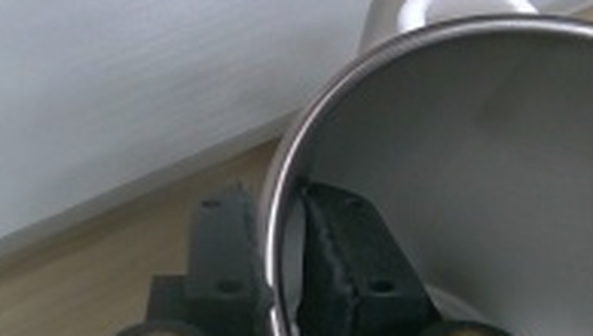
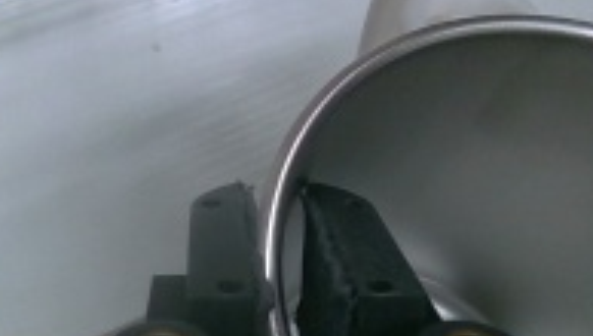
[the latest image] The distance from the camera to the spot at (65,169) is 21.3 cm.
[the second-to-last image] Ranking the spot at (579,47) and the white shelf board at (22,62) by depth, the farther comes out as the white shelf board at (22,62).
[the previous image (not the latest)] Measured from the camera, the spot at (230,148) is 19.6 cm away.
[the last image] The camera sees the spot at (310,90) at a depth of 24.3 cm.
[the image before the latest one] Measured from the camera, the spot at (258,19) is 21.6 cm away.
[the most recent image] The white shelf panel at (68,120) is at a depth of 22.4 cm.
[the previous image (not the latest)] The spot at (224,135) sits 19.2 cm from the camera.
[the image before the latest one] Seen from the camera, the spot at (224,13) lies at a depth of 21.5 cm.
